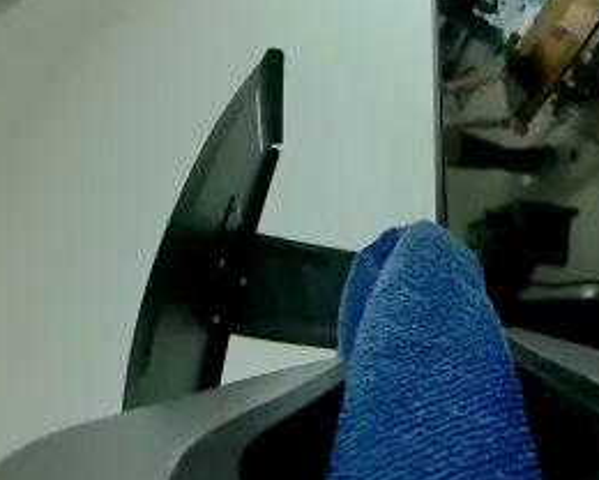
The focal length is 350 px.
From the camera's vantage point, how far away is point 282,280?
0.279m

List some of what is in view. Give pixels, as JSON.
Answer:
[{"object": "blue cloth", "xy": [431, 462]}]

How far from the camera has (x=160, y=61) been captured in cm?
79.7

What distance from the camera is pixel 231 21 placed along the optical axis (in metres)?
0.873

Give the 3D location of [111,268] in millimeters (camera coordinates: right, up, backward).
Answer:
(-328, -57, -628)

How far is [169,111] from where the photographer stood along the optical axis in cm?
75.1

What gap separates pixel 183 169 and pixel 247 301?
0.509 metres

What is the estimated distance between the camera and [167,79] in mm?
780

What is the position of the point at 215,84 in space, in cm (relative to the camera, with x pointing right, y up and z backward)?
(-21.2, 35.2, -79.1)

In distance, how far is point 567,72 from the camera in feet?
4.055

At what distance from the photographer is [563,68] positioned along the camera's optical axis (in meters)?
1.241

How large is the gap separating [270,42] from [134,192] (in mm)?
517

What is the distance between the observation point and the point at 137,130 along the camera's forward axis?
0.727 metres

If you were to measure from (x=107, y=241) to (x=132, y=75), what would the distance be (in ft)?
1.303
